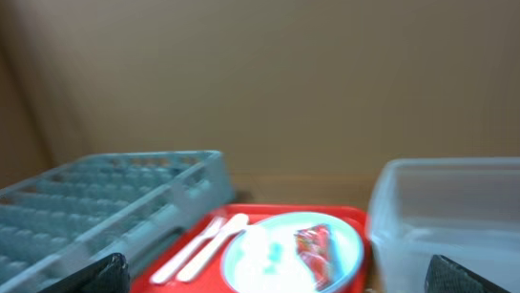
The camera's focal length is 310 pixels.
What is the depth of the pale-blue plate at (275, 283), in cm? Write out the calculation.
Real size ≈ 18.0 cm
Opposite edges: (227, 283), (360, 239)
Size in the image = √((360 − 227)² + (283 − 239)²) = 140 px
Distance = focal length × real size ÷ size in the image = 310 × 18.0 ÷ 140 = 39.9 cm
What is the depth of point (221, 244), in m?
0.49
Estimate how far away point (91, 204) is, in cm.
62.8
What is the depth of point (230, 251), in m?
0.44
